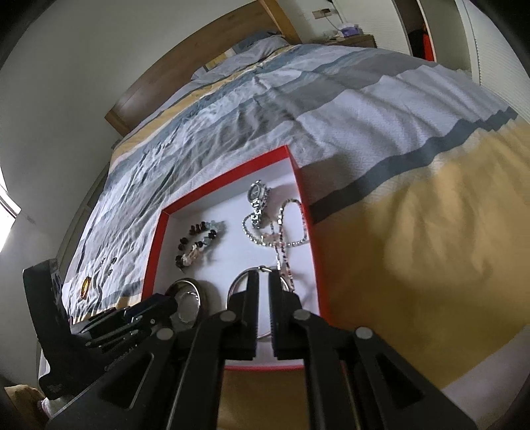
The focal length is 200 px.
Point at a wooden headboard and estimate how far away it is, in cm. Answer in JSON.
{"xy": [172, 72], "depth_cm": 121.3}
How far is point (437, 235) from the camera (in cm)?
11.0
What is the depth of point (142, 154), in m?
0.931
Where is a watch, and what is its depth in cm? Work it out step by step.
Location: (258, 193)
Endpoints: (252, 222), (260, 181)
Size in pixels = sqrt((260 - 252)^2 + (222 - 181)^2) = 42 px
Actual size: about 4.6 cm
Distance = focal length * actual size / size in pixels = 200 * 4.6 / 42 = 21.9 cm
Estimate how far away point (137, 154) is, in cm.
101.8
